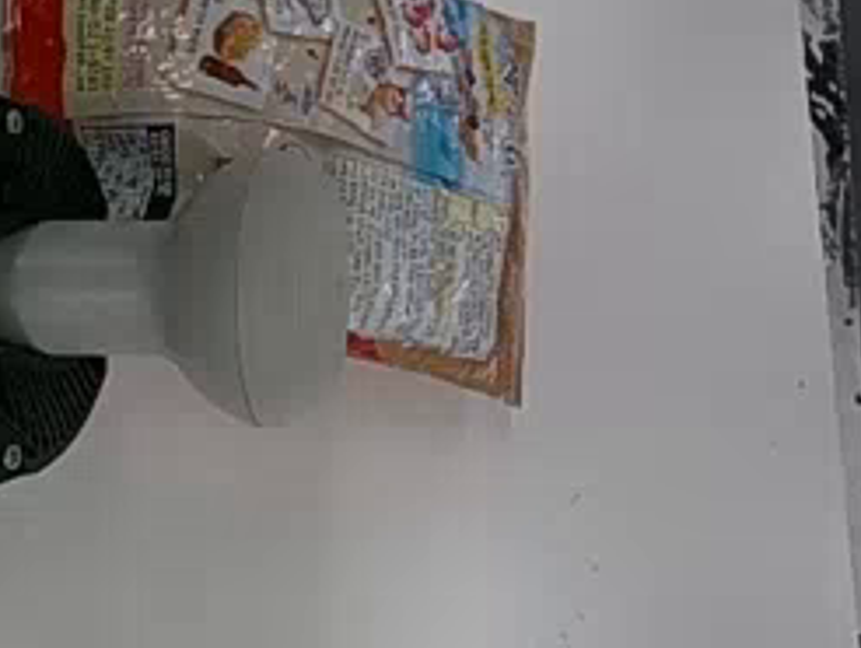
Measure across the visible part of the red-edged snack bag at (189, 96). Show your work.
True span ≈ 20.5 cm
Endpoints: (4, 28), (523, 218)
Span in pixels = sqrt((523 - 4)^2 + (218 - 28)^2) = 553 px
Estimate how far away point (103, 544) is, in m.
0.260
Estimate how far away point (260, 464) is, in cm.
29.0
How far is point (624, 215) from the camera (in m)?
0.396
